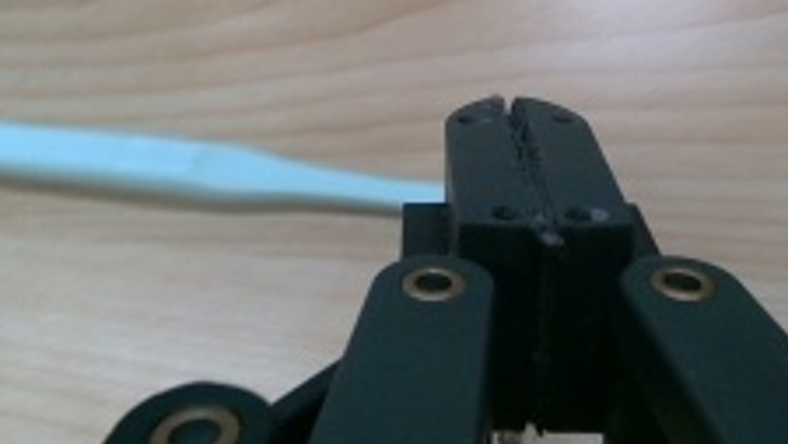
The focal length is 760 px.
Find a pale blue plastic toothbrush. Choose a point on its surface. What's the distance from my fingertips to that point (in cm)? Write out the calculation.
Where the fingertips would meet: at (510, 166), depth ~ 11.2 cm
Pale blue plastic toothbrush: at (103, 162), depth ~ 16.6 cm
Forward = object depth - fingertip depth = 16.6 - 11.2 = 5.4 cm
Right of the fingertips ~ -8.5 cm
Down from the fingertips ~ 0.2 cm
Distance = sqrt(forward**2 + right**2 + down**2) = sqrt(5.4**2 + (-8.5)**2 + 0.2**2) = 10.1 cm
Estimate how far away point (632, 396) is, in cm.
7.3
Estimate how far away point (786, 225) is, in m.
0.146
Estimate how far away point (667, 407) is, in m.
0.062
